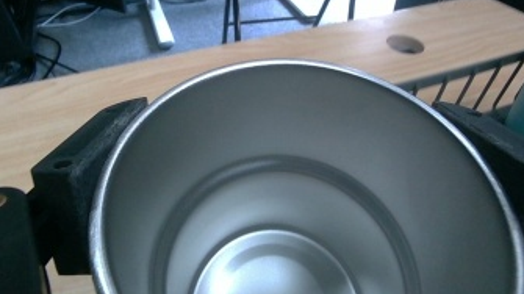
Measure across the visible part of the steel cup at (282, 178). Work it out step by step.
Actual size: about 6.9 cm
Edges: (100, 178), (491, 178)
Size in pixels = 491 - 100 = 391 px
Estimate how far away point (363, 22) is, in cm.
50.5
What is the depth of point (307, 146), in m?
0.088
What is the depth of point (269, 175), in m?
0.093
